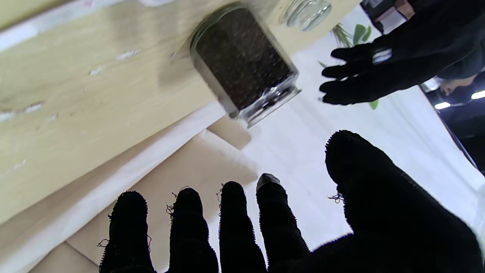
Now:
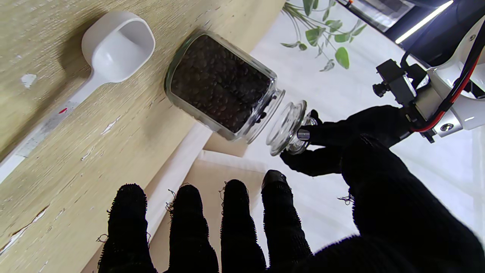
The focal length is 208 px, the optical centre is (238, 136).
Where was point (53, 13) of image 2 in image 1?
out of view
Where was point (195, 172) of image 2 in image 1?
[192, 146]
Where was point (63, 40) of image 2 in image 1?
out of view
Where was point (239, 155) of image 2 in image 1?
[238, 147]
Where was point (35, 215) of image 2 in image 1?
[29, 105]
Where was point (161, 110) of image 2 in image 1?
[180, 68]
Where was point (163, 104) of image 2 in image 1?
[184, 63]
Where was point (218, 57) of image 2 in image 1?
[250, 33]
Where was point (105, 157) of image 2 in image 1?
[113, 85]
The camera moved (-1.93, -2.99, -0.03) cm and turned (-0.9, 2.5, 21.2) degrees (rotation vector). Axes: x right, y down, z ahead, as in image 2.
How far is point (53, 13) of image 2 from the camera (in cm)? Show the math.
In image 1: out of view, so can't triangulate
Estimated depth ≈ 10.3 cm
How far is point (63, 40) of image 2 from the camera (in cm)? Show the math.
In image 1: out of view, so can't triangulate
Estimated depth ≈ 11.7 cm
